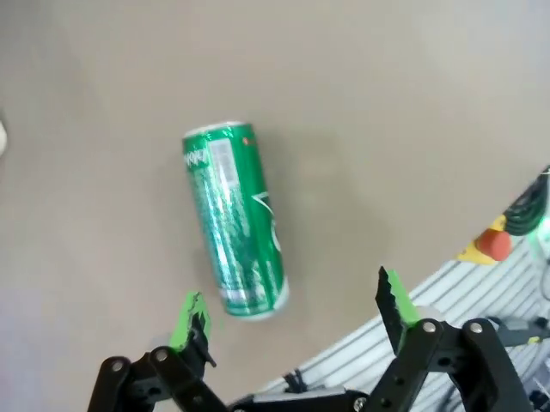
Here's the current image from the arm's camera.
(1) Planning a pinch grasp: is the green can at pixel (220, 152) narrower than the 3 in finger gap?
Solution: yes
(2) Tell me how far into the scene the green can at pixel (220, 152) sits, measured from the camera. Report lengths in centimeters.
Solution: I'd estimate 19.1 cm.
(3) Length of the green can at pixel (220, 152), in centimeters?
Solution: My estimate is 13.4 cm.
